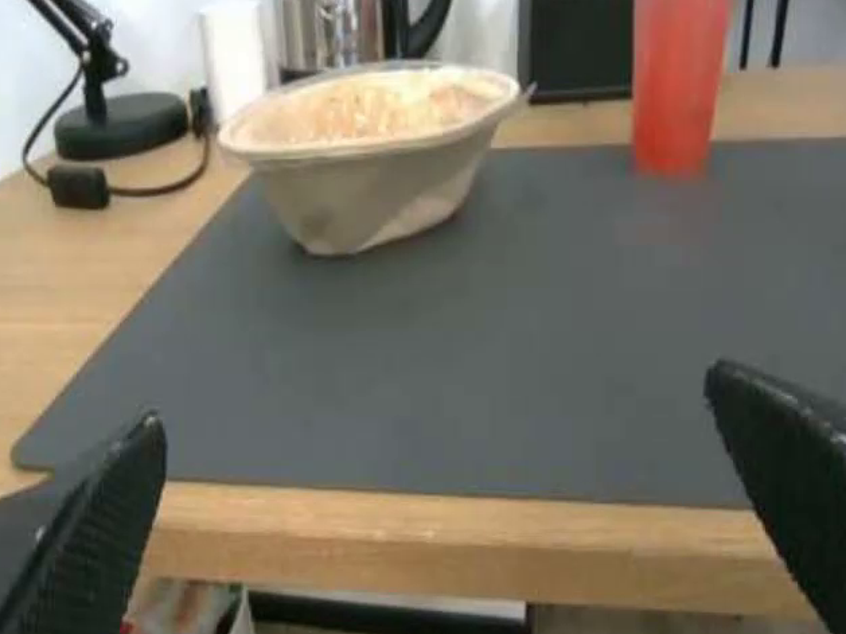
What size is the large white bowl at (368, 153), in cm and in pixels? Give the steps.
Actual span: about 16.8 cm
Opposite edges: (262, 188), (516, 105)
Apparent span = sqrt((516 - 262)^2 + (188 - 105)^2) = 267 px
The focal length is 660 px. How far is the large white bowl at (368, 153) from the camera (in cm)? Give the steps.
Distance = focal length * actual span / apparent span = 660 * 16.8 / 267 = 41.5 cm
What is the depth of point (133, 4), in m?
0.900
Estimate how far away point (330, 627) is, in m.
1.277
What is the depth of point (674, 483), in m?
0.252
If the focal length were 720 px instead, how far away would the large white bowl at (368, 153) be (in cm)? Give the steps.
Distance = focal length * actual span / apparent span = 720 * 16.8 / 267 = 45.3 cm
